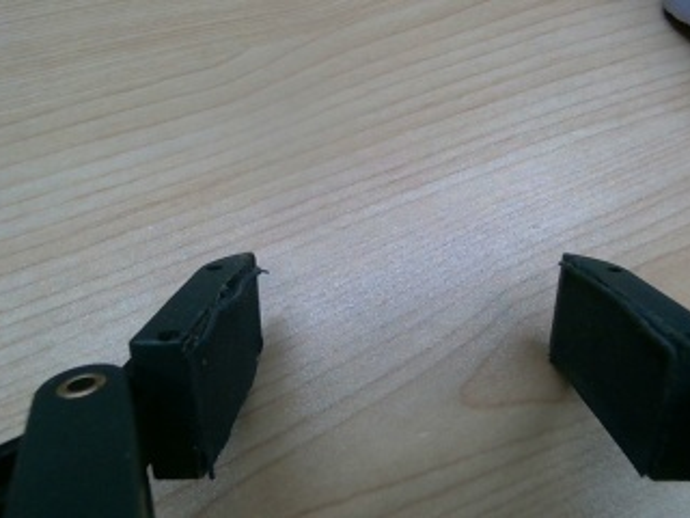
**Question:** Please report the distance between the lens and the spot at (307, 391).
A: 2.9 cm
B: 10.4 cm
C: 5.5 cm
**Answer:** B

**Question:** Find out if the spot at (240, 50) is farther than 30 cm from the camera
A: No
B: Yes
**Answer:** A

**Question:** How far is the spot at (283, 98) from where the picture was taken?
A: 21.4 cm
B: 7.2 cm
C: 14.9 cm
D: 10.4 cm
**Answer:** C

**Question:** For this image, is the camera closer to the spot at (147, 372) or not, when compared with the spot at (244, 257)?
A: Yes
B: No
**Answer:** A

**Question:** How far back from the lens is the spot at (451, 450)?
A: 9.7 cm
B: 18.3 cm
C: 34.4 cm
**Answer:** A

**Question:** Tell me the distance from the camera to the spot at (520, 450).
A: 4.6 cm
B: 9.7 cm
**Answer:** B

